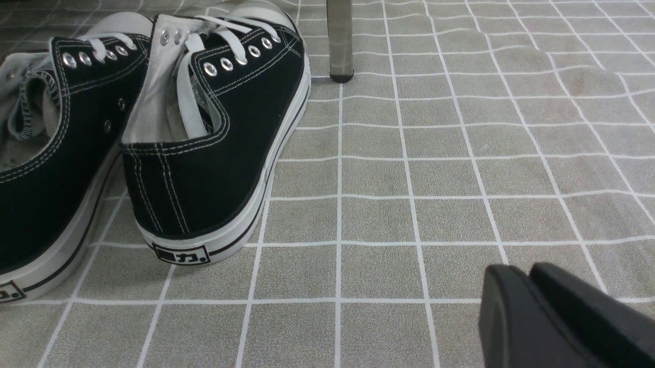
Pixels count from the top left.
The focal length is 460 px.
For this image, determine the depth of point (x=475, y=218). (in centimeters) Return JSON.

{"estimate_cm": 28.7}

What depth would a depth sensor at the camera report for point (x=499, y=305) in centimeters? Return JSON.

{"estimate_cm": 10.2}

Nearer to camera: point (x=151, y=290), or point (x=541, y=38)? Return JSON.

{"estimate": "point (x=151, y=290)"}

